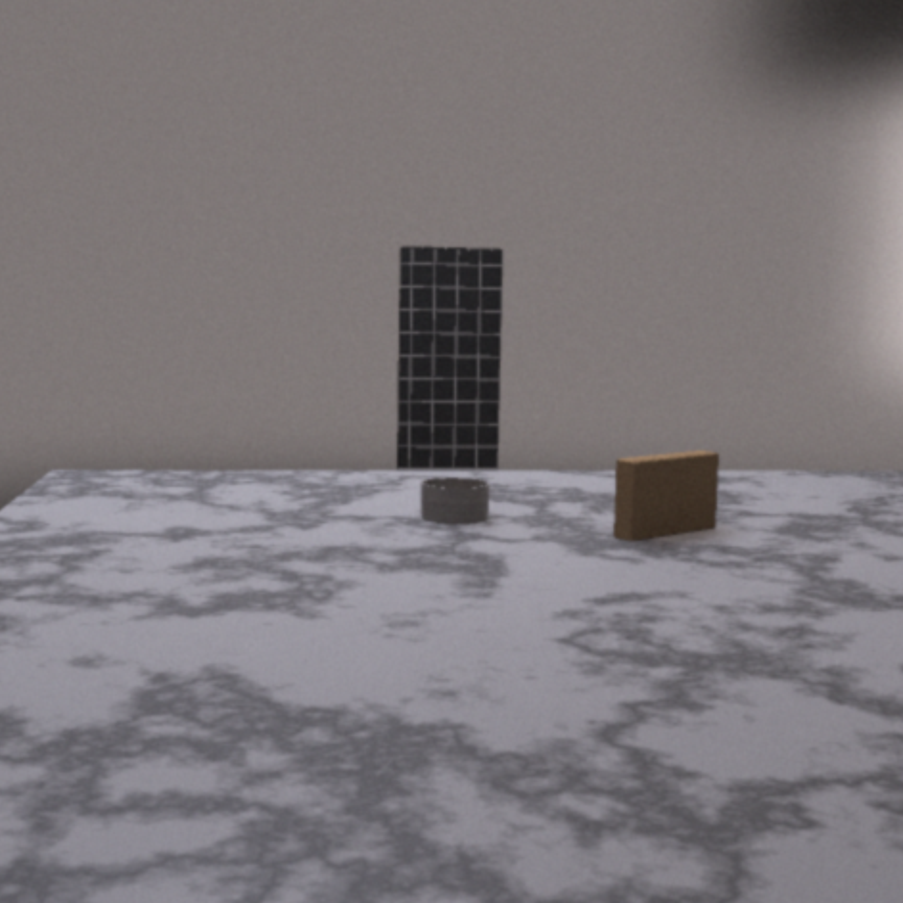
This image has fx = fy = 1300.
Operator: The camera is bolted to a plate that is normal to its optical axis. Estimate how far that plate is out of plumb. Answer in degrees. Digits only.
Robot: 8
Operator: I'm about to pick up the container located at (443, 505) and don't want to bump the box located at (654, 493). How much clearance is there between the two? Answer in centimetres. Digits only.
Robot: 8.5
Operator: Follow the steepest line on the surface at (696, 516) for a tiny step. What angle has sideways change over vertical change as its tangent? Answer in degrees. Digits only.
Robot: 0
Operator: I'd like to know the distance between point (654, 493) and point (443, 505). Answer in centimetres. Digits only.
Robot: 12.6
